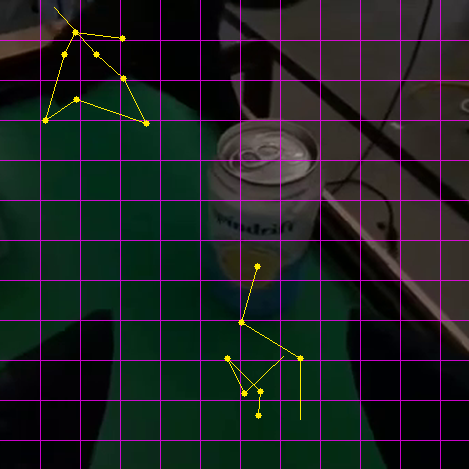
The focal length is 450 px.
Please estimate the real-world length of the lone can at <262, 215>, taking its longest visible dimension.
129 mm
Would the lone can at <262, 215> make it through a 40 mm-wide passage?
no
